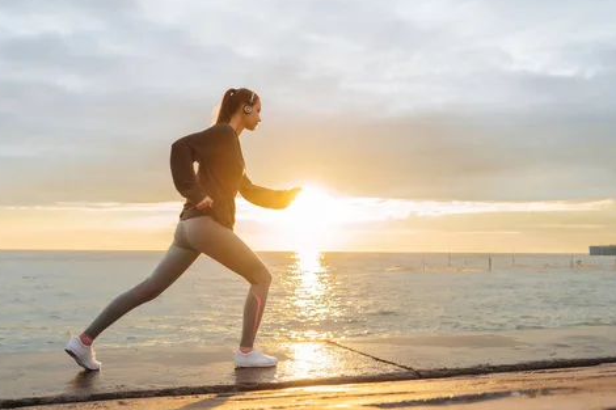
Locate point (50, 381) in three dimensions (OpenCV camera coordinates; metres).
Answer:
(-1.69, 1.16, 4.13)

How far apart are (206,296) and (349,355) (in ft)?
97.0

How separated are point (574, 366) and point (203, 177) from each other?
10.5ft

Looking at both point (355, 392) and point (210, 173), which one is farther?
point (210, 173)

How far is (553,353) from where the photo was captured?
537 centimetres

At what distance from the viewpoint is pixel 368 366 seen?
15.2 feet

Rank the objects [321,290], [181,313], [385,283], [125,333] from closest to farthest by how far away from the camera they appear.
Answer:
1. [125,333]
2. [181,313]
3. [321,290]
4. [385,283]

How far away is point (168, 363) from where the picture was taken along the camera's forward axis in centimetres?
481

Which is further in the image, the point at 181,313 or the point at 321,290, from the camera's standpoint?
the point at 321,290

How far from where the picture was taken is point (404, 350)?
18.0 feet

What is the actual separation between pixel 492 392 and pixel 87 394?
7.49 feet

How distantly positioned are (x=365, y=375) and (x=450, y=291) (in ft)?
142

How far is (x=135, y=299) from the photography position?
15.3ft

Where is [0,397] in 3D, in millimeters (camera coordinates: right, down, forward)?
(-1773, 1112, 3616)

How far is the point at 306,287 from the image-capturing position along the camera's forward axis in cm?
4893

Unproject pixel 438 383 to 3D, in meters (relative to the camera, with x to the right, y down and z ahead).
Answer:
(0.84, 1.14, 4.11)

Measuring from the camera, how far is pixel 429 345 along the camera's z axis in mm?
5816

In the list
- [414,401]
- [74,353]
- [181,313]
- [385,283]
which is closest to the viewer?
[414,401]

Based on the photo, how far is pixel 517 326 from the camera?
18951 millimetres

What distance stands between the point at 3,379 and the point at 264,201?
234cm

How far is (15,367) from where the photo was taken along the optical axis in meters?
4.60

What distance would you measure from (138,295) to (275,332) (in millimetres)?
13302

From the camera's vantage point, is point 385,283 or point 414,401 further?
point 385,283
